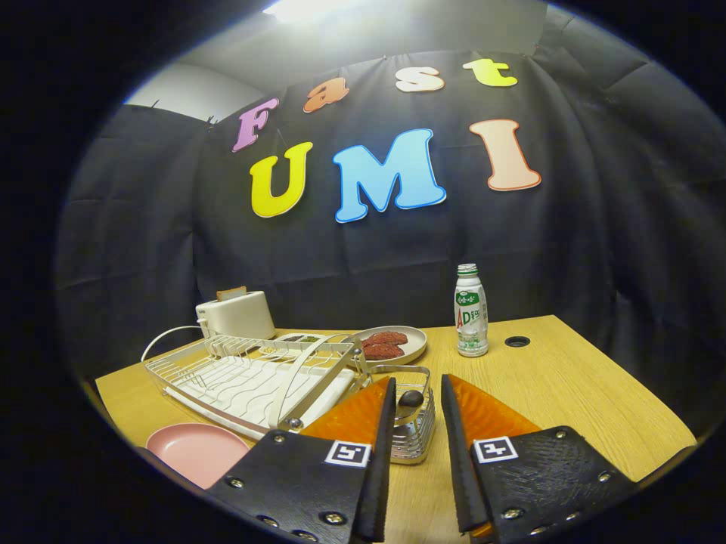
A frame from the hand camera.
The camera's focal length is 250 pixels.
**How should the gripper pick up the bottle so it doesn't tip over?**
Grip it gently around the body, keeping it upright.

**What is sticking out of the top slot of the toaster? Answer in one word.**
Bread

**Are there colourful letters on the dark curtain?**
Yes, there are.

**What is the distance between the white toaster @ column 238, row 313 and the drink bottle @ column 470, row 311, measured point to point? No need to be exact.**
58 centimeters.

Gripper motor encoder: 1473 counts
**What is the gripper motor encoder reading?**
1473 counts

